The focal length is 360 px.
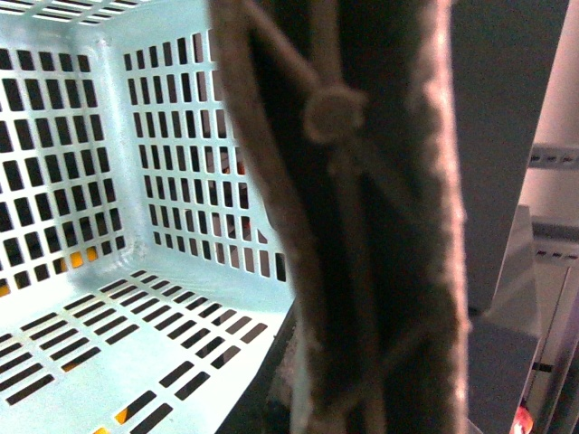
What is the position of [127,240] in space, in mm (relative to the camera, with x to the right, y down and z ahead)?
(-152, 17, 338)

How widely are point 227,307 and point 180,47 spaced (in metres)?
0.206

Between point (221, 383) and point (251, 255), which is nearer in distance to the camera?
point (221, 383)

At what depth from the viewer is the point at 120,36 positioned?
0.278m

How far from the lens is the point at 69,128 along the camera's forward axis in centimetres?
27.9

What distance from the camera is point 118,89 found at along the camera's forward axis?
30.0cm

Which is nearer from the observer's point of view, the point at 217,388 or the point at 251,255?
the point at 217,388

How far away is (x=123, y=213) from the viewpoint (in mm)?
330

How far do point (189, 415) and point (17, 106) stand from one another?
24.5 centimetres

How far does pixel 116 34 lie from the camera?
27.6 cm

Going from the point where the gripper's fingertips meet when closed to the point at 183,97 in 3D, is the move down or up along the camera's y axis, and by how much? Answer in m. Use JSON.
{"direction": "up", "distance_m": 0.122}

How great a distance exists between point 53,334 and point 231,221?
0.157 m

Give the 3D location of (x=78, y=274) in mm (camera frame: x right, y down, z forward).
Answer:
(-180, 45, 306)

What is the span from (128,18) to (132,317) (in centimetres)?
22.2

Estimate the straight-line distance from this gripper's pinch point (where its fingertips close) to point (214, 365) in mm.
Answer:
164

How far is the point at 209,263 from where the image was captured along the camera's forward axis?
1.065 feet

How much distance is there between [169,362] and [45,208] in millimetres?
159

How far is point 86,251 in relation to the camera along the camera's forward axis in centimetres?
30.9

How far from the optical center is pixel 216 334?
0.258 meters

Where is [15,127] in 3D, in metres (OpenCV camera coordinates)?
(-0.196, -0.069, 0.257)

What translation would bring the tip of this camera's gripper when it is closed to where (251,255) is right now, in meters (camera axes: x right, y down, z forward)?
(-0.040, 0.007, 0.204)

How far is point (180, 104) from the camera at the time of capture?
0.290m

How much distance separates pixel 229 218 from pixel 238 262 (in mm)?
39
